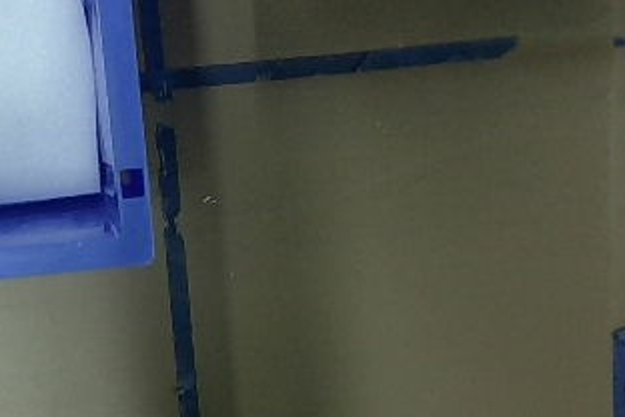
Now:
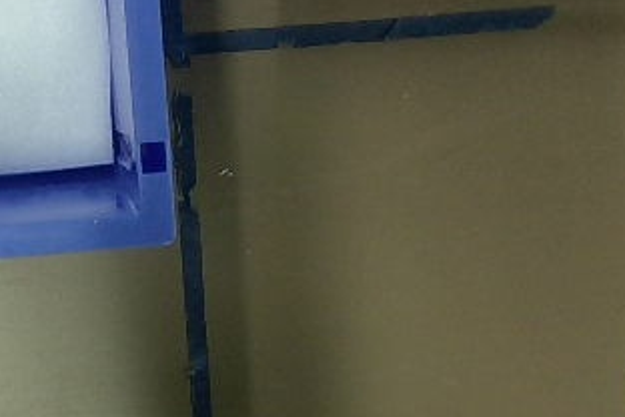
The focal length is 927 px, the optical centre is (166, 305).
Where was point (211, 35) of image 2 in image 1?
[192, 70]
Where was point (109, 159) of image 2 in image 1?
[96, 188]
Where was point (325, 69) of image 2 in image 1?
[301, 100]
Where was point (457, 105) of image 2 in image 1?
[428, 131]
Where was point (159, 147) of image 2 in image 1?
[138, 173]
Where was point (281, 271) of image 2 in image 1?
[264, 293]
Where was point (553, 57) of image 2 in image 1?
[519, 84]
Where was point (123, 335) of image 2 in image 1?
[114, 357]
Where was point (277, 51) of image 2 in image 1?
[255, 84]
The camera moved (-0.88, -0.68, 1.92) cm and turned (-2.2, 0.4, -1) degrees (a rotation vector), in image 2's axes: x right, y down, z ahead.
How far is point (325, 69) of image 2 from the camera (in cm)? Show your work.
Same point in image 1: (301, 100)
Lens distortion: small
Without the rotation = (301, 100) rotated by (2.2, -0.4, 1) degrees = (300, 65)
Disparity in x = 300 − 325 = -25 px
Pixels from centre = 300 − 166 = 134 px
Depth = (focal length × move right − pixels from centre × move ahead) / disparity = (927 × (-0.88) − 134 × 1.92) / (-25) = (-815.76 − 257.28) / (-25) = -1073.04 / (-25) = 42.9 cm
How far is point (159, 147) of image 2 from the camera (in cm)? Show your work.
Same point in image 1: (138, 173)
Lens distortion: small
Without the rotation = (138, 173) rotated by (2.2, -0.4, 1) degrees = (134, 136)
Disparity in x = 134 − 159 = -25 px
Pixels from centre = 134 − 166 = -32 px
Depth = (focal length × move right − pixels from centre × move ahead) / disparity = (927 × (-0.88) − (-32) × 1.92) / (-25) = (-815.76 − (-61.44)) / (-25) = -754.32 / (-25) = 30.2 cm
